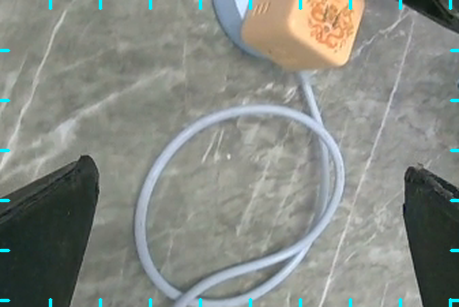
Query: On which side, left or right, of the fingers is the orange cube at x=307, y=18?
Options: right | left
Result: right
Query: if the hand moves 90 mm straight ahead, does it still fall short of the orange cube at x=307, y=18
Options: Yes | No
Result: Yes
